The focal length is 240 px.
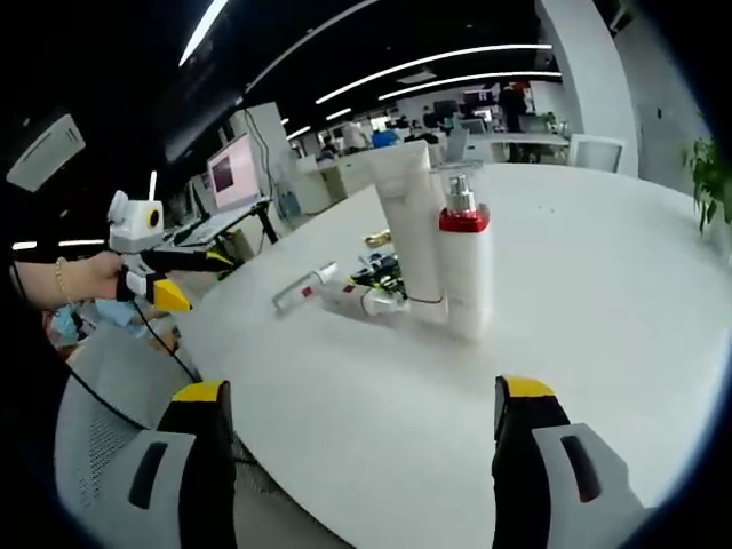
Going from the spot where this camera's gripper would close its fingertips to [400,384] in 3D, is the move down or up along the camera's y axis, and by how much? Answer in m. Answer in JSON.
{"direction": "down", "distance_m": 0.046}

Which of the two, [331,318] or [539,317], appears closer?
[539,317]

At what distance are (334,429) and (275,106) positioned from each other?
525.3 cm

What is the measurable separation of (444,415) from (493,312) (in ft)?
0.434

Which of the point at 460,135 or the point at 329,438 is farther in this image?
the point at 460,135

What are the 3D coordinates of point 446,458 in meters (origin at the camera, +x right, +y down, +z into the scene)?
(0.063, 0.137, 0.137)

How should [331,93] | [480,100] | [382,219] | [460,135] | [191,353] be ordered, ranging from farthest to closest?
[331,93] → [480,100] → [460,135] → [382,219] → [191,353]

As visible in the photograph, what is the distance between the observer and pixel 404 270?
24.4 centimetres

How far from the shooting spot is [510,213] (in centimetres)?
42.9

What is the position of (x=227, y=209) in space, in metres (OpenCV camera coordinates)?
(-0.530, -0.261, 0.820)

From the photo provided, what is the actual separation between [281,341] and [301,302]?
86mm

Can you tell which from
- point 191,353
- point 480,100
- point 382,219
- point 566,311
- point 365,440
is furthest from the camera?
point 480,100

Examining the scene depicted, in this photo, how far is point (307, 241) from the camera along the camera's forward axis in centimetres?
63.0

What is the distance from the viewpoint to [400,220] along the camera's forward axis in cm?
21.1

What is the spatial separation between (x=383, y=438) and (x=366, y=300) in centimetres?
16.4

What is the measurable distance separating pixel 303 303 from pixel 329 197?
11.984 feet

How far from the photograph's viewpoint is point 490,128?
3.401m

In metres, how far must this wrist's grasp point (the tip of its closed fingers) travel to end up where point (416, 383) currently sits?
0.097

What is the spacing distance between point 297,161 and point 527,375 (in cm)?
392.3

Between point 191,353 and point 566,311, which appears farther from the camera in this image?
point 191,353

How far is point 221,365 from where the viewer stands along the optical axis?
0.301 meters

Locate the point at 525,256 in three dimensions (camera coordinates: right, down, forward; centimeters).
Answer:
(24.2, -2.9, 30.1)

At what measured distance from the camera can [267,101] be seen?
3.554 meters

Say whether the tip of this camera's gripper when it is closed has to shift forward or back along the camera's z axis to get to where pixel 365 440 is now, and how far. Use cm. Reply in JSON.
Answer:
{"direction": "forward", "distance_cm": 4.2}

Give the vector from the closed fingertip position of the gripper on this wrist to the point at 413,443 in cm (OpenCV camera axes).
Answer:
(2.9, 7.7, 2.9)

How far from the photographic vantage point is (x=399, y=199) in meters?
0.201

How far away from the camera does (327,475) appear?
0.484 feet
